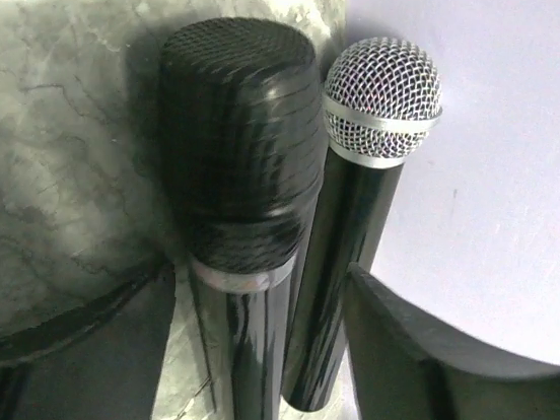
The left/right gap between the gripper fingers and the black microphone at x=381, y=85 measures 4.6cm right.
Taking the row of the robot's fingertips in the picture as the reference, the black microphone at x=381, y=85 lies above it.
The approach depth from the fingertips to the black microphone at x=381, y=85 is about 6.3cm.
